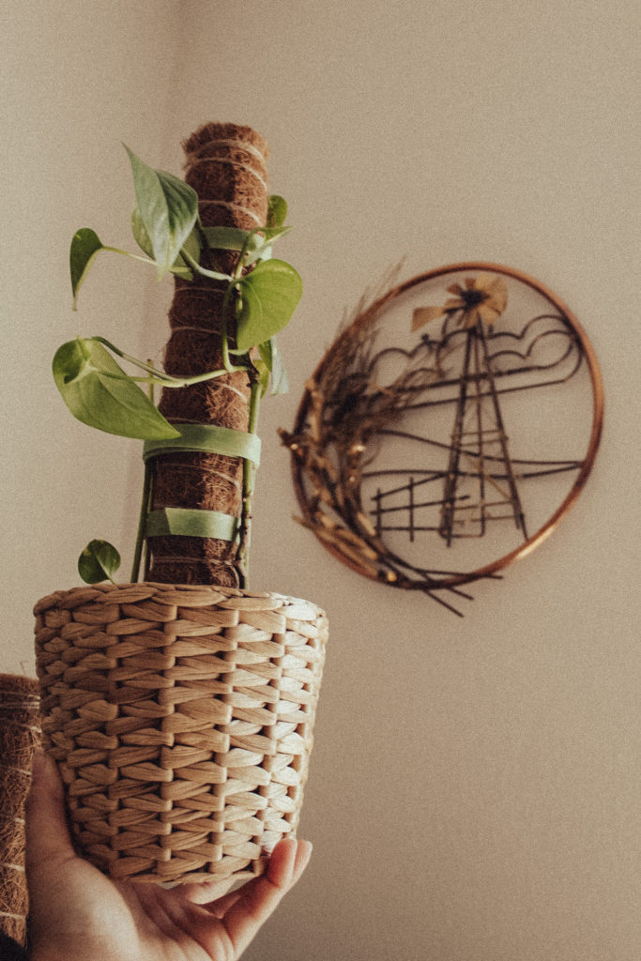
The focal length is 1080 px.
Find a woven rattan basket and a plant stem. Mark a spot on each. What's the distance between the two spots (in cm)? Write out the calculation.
Woven rattan basket: pixel (178, 724), depth ~ 49.4 cm
Plant stem: pixel (248, 491), depth ~ 57.8 cm
Difference in the image plane ~ 10.9 cm
Depth difference = 57.8 - 49.4 = 8.4 cm
Straight-line distance = sqrt(difference in the image plane**2 + depth difference**2) = sqrt(10.9**2 + 8.4**2) = 13.8 cm
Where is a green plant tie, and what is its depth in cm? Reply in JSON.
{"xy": [206, 442], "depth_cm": 55.7}
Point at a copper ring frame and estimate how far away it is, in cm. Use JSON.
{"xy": [586, 464], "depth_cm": 90.4}
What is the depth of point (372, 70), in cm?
116.5
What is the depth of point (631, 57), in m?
0.975
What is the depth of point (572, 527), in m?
0.912
